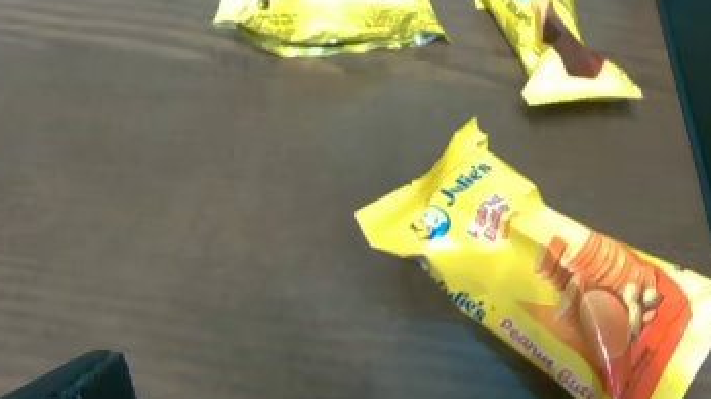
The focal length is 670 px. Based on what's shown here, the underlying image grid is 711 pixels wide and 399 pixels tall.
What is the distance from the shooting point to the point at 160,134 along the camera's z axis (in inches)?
11.44

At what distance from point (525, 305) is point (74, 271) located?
0.16m

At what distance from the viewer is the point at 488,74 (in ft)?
1.02

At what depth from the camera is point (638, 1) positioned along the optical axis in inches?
13.56

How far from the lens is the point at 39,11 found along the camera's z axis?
1.116ft

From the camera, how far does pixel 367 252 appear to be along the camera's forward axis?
0.25 m

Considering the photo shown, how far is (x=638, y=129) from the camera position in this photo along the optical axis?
0.29 m

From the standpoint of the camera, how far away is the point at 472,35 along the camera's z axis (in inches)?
12.86

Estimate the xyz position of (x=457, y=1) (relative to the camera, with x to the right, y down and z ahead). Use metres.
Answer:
(0.055, -0.106, 0.344)

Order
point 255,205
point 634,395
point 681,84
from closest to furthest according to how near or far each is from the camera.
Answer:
1. point 634,395
2. point 255,205
3. point 681,84

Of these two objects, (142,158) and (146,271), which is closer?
(146,271)

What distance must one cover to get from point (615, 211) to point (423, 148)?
8.4 cm

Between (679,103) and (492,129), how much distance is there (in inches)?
3.70

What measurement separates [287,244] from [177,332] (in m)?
0.05

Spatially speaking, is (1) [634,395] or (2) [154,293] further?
(2) [154,293]

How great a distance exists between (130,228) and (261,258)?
0.05 metres

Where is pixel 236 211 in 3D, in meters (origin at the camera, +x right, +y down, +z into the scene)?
(-0.045, 0.004, 0.266)

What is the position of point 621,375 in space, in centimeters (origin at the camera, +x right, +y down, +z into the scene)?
(8.1, 5.4, 19.7)

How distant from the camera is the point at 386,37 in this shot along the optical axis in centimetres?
31.5

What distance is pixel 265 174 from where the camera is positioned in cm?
27.7

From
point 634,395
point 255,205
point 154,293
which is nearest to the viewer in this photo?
point 634,395

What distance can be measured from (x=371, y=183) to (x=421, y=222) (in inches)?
1.84

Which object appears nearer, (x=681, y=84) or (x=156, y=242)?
(x=156, y=242)
